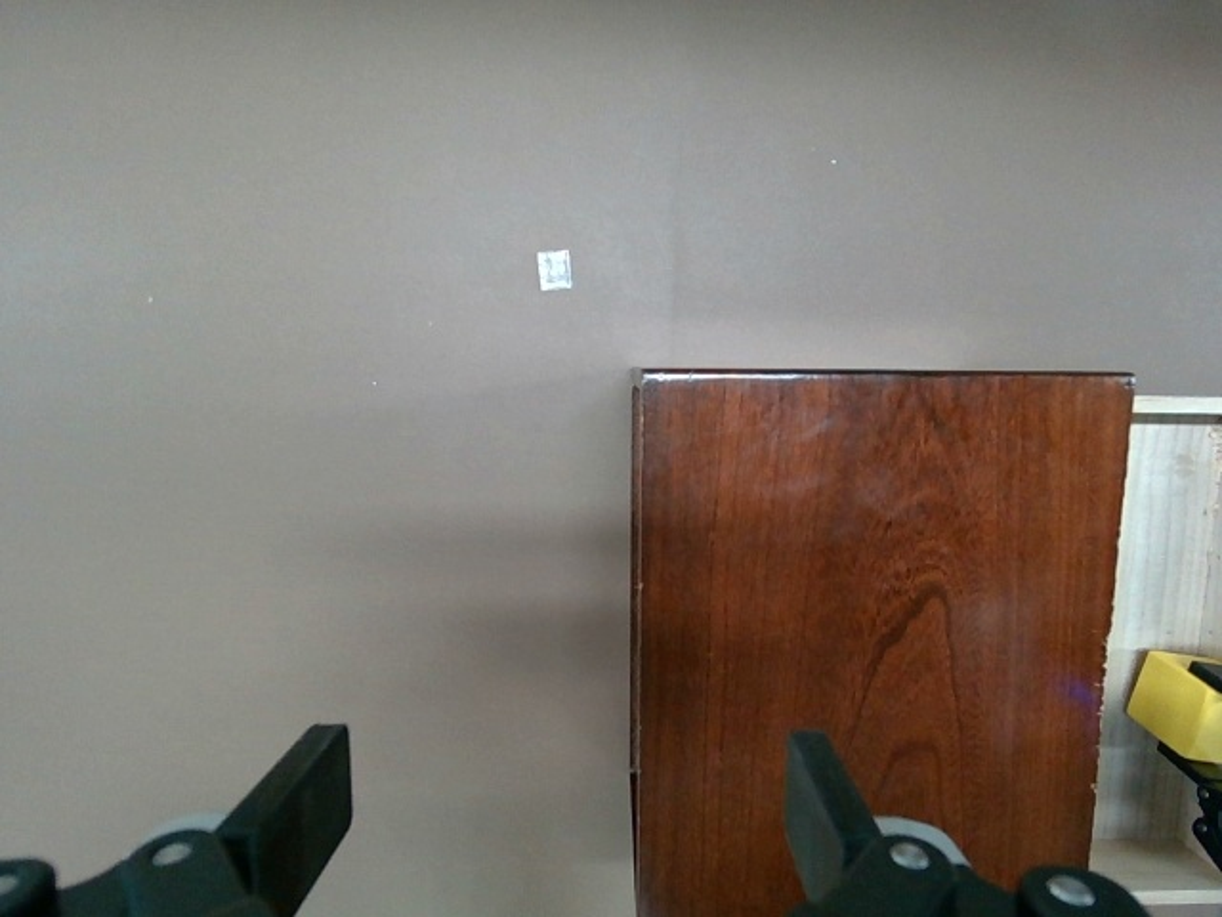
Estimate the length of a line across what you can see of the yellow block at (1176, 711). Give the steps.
Actual size ≈ 6.0 cm
Endpoints: (1172, 749), (1184, 657)
Size in the image = sqrt((1184 - 1172)^2 + (749 - 657)^2) = 93 px
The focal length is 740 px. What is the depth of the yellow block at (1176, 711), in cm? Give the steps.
Distance = focal length * actual size / size in the image = 740 * 6.0 / 93 = 47.7 cm
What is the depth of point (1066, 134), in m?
0.560
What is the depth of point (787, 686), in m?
0.395
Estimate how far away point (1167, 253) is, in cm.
57.3
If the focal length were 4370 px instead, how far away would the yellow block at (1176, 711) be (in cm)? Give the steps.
Distance = focal length * actual size / size in the image = 4370 * 6.0 / 93 = 281.9 cm
